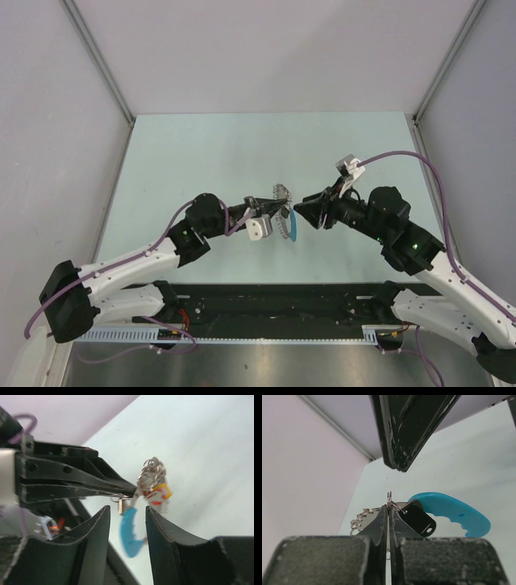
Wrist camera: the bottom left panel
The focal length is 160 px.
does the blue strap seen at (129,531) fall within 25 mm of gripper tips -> No
